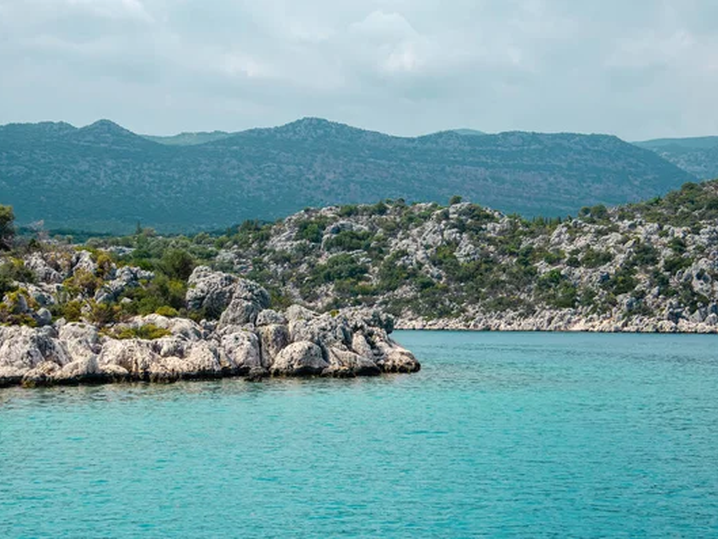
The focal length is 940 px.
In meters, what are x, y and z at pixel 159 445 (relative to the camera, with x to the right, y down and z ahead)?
(-8.67, 7.67, 40.75)

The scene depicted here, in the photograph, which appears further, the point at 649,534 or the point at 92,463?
the point at 92,463

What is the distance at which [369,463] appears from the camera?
3778 centimetres

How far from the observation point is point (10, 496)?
32019 millimetres

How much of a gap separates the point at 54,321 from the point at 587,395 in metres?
37.5

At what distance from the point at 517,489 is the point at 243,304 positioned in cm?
4235

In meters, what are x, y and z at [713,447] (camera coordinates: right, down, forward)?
(15.49, 7.77, 41.09)

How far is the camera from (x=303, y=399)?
55270mm

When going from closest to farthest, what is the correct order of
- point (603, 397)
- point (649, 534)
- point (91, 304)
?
point (649, 534)
point (603, 397)
point (91, 304)

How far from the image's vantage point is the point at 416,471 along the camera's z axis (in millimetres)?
36227

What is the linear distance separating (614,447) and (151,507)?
20617 millimetres

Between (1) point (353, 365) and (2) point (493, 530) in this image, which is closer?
(2) point (493, 530)

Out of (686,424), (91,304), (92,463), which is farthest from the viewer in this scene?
(91,304)

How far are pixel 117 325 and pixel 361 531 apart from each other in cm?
4556

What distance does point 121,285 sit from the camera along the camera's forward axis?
78928 mm

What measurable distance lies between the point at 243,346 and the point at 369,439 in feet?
81.0

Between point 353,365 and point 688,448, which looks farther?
point 353,365

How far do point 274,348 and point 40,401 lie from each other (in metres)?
19.9

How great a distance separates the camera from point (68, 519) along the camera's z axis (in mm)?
29217

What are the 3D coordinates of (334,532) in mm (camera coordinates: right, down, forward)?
(-734, 7905, 28169)

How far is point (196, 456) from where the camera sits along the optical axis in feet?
127

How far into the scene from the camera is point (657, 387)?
65.1 m

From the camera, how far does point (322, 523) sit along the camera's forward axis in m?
29.2
